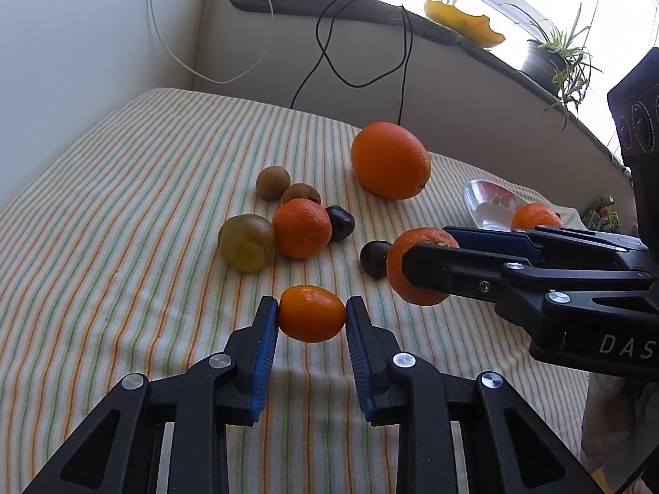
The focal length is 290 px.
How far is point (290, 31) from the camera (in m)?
0.42
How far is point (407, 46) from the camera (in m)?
0.43
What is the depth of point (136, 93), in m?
0.30
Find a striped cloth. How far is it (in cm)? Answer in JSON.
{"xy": [101, 277], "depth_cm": 13.0}
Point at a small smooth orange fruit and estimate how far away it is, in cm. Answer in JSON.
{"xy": [311, 314], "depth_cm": 10.6}
